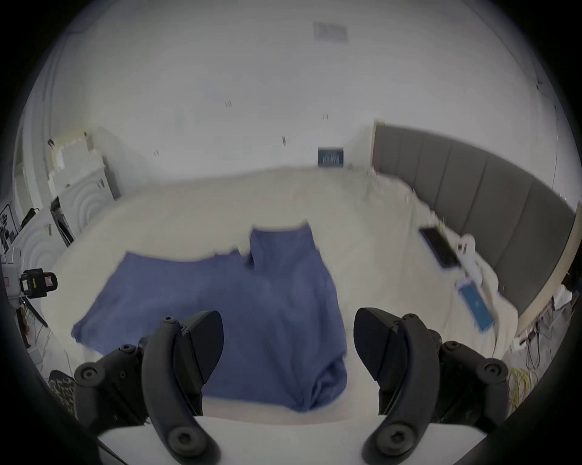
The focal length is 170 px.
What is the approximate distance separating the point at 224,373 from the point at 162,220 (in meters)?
0.627

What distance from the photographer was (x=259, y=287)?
0.336 metres

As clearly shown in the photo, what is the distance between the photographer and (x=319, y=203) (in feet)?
1.984

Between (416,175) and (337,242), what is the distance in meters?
0.510

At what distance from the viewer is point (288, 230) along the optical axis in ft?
1.434

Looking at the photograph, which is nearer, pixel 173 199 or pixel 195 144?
pixel 173 199

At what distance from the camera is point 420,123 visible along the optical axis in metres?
0.896

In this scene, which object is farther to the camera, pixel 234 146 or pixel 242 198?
pixel 234 146

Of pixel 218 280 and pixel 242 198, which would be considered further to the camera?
pixel 242 198

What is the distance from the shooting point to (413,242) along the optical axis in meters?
0.411

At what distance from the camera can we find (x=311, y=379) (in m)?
0.184

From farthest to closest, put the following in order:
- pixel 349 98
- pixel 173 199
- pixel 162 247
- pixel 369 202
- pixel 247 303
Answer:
pixel 349 98 > pixel 173 199 > pixel 369 202 > pixel 162 247 > pixel 247 303

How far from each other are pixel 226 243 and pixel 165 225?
1.026 ft

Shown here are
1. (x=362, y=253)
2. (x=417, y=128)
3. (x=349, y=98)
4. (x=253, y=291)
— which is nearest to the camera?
(x=253, y=291)

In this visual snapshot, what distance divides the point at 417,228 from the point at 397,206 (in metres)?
0.136

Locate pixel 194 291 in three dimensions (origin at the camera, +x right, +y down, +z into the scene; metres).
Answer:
(-0.213, 0.128, 0.325)

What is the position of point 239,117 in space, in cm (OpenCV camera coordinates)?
(-32.5, -73.5, 90.0)

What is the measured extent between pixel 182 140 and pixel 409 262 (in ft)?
4.617

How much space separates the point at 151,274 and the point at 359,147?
129.7cm

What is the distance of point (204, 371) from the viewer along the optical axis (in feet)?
0.171

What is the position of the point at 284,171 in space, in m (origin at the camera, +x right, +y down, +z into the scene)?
(-0.039, -0.361, 0.974)

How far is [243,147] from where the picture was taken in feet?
3.342

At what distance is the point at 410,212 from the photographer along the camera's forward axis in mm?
516
